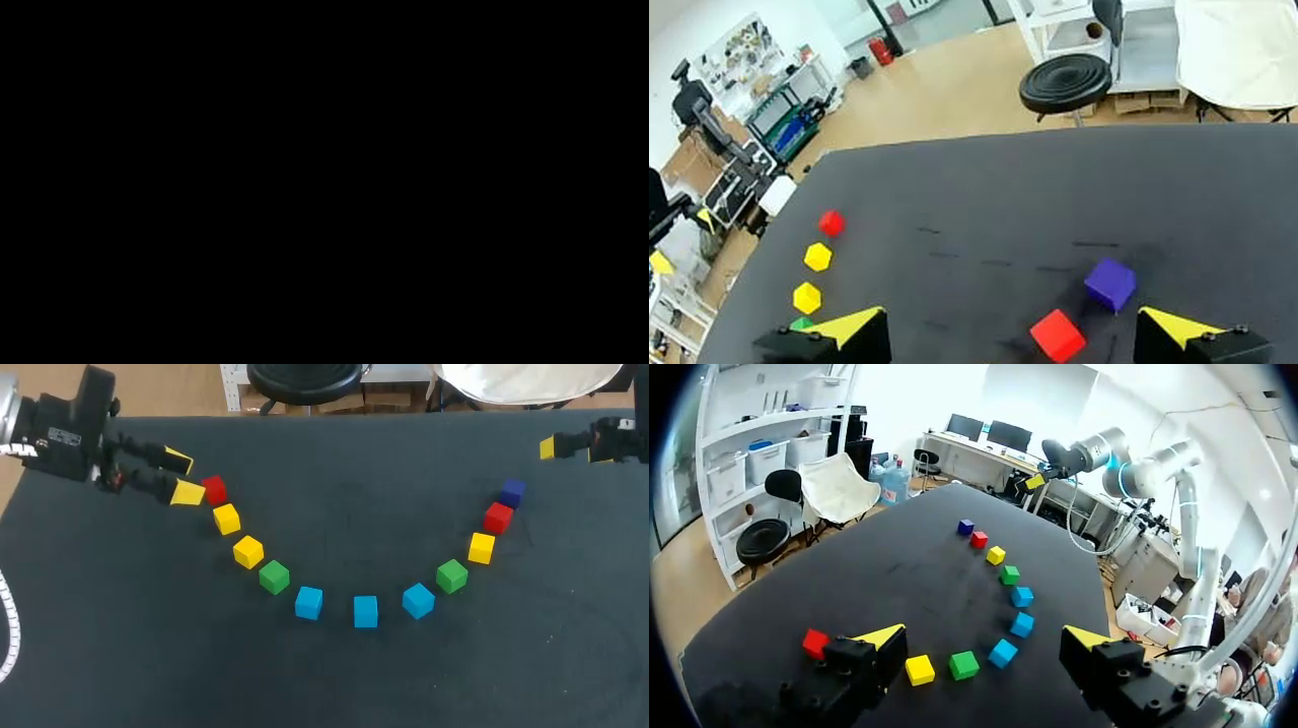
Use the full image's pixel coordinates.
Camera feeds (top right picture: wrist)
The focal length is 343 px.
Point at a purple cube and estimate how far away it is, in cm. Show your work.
Location: (1111, 285)
Edge pixels: (1099, 301), (1124, 264)
Span in pixels = √((1124 - 1099)² + (301 - 264)²) = 45 px
Actual span ≈ 3.5 cm
Distance = focal length × actual span / span in pixels = 343 × 3.5 / 45 = 26.7 cm
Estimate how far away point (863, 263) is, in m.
0.440
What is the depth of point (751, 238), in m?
2.555
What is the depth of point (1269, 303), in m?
0.214
